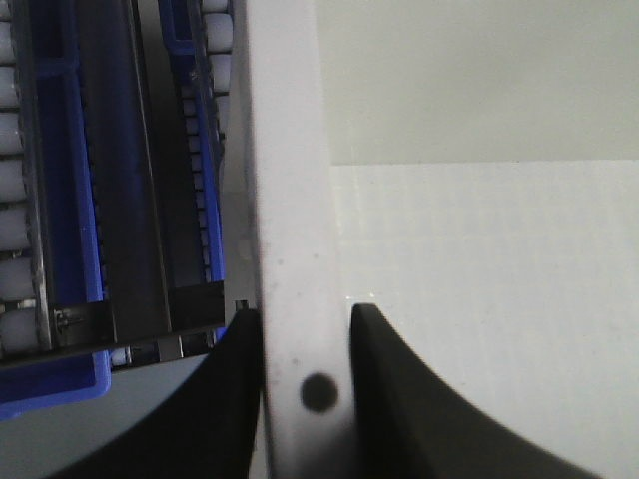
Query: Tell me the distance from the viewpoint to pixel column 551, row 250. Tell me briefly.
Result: Pixel column 551, row 250 lies at roughly 35.0cm from the camera.
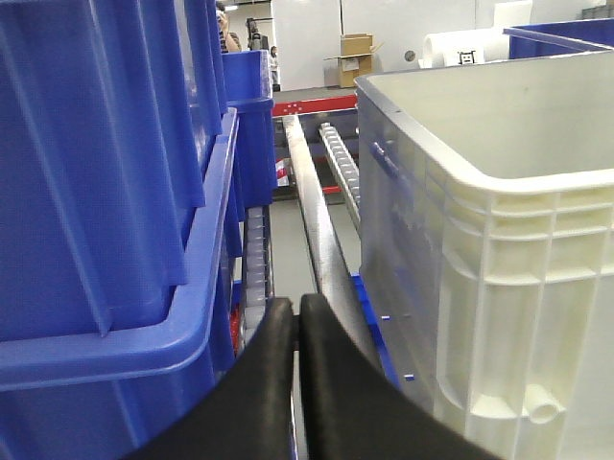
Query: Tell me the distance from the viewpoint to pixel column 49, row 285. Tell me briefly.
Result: Pixel column 49, row 285 lies at roughly 20.8cm from the camera.
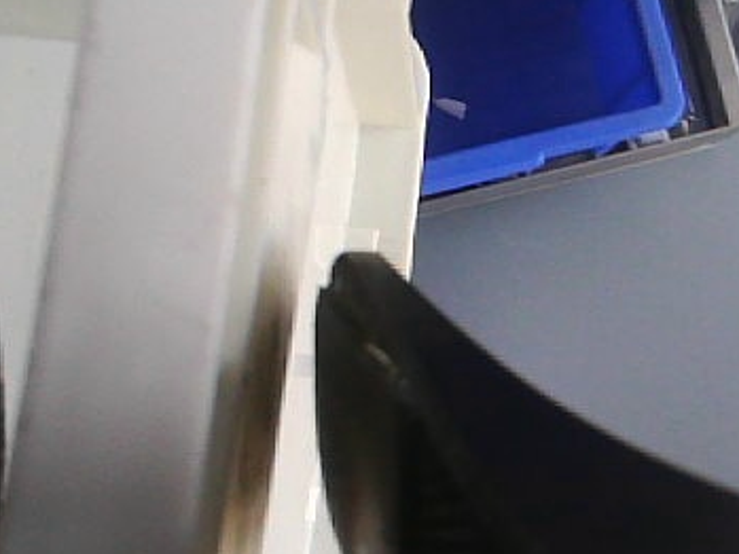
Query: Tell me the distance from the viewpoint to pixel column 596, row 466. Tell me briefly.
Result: Pixel column 596, row 466 lies at roughly 7.4cm from the camera.
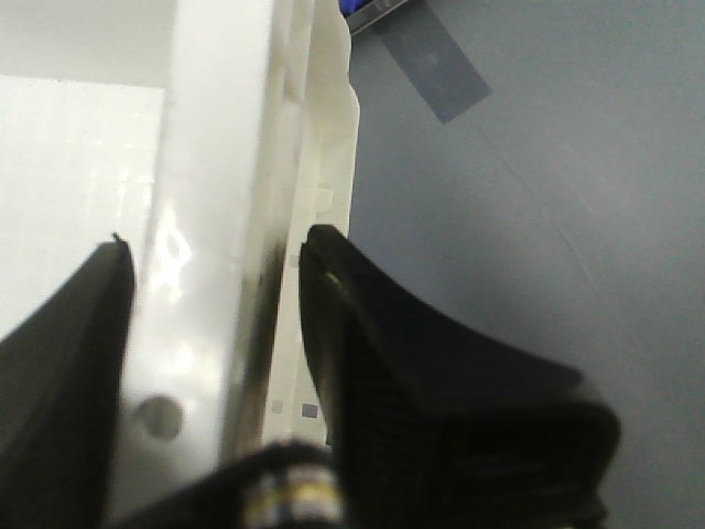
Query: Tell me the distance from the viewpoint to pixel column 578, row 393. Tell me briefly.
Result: Pixel column 578, row 393 lies at roughly 6.0cm from the camera.
